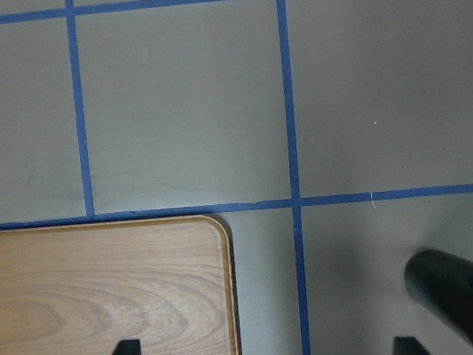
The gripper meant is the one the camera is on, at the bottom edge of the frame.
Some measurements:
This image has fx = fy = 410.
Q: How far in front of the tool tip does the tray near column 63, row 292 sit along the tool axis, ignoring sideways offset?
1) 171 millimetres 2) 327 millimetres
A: 2
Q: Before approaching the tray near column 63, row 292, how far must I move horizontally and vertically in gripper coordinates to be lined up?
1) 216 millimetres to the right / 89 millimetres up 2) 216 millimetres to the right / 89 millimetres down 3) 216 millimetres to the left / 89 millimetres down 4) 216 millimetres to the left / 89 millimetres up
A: 3
